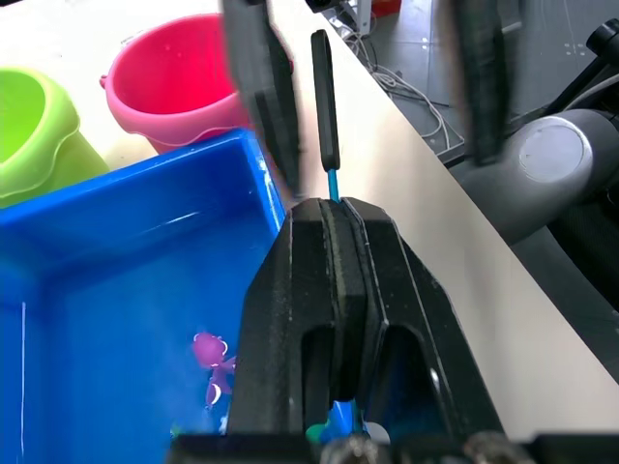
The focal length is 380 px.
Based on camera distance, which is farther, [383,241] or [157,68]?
[157,68]

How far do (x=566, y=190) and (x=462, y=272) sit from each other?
166mm

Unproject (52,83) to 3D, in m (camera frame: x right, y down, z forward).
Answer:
(-0.168, -0.097, 0.247)

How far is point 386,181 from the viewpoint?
0.980 ft

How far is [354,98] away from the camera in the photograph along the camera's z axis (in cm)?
34.6

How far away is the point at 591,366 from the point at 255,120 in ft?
0.769

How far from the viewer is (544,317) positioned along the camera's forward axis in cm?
23.3

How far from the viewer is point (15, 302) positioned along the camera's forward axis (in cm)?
23.5

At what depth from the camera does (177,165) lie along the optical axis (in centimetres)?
22.7

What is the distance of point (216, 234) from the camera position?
0.268 m

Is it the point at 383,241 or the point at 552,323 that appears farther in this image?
the point at 552,323

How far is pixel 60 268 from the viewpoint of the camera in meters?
0.256

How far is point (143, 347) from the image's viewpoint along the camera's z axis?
9.39 inches

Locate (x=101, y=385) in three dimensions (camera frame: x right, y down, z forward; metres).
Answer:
(-0.128, 0.095, 0.231)

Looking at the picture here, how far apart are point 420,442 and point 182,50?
291 millimetres

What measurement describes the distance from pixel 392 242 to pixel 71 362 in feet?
0.822

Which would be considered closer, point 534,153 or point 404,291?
point 404,291

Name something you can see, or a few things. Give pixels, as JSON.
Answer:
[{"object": "pink bucket", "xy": [175, 78]}]
